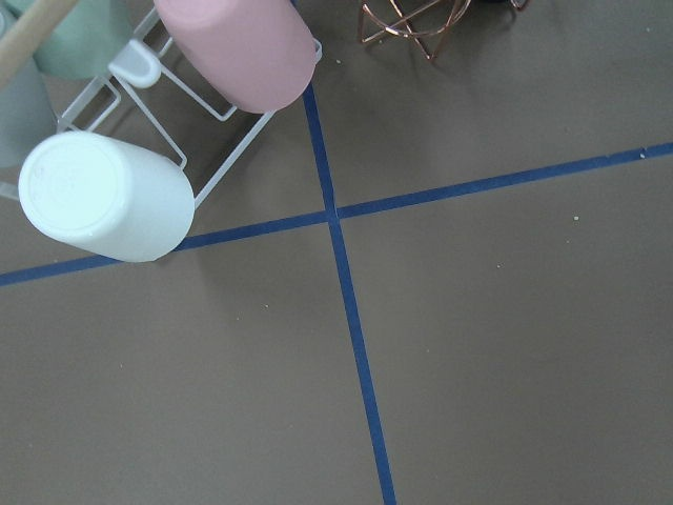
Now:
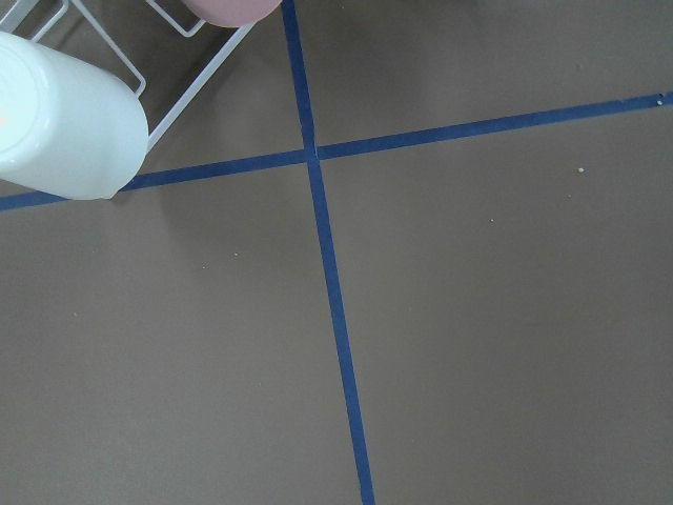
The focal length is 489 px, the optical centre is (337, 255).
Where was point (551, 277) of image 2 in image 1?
[557, 317]
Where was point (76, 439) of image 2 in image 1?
[121, 485]
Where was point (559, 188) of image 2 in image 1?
[558, 236]
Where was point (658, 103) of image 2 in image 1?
[641, 156]
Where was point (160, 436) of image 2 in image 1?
[199, 480]
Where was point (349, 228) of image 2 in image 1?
[368, 279]
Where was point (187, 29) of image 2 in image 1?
[222, 114]
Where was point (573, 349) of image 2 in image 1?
[584, 385]
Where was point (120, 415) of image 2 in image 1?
[162, 460]
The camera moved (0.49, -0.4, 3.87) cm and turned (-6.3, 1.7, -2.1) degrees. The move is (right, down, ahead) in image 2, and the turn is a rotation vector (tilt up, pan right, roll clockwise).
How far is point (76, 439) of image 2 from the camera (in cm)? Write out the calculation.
Same point in image 1: (121, 485)
Lens distortion: small
Without the rotation = (121, 485) rotated by (6.3, -1.7, 2.1) degrees = (106, 417)
Disparity in x = 106 - 76 = 30 px
Pixels from centre = 106 - 337 = -231 px
Depth = (focal length * move right - pixels from centre * move ahead) / disparity = (489 * 0.49 - (-231) * 3.87) / 30 = (239.61 - (-893.97)) / 30 = 1133.58 / 30 = 37.8 cm
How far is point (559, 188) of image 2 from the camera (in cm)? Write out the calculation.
Same point in image 1: (558, 236)
Lens distortion: small
Without the rotation = (558, 236) rotated by (6.3, -1.7, 2.1) degrees = (544, 190)
Disparity in x = 544 - 559 = -15 px
Pixels from centre = 544 - 337 = 207 px
Depth = (focal length * move right - pixels from centre * move ahead) / disparity = (489 * 0.49 - 207 * 3.87) / (-15) = (239.61 - 801.09) / (-15) = -561.48 / (-15) = 37.4 cm
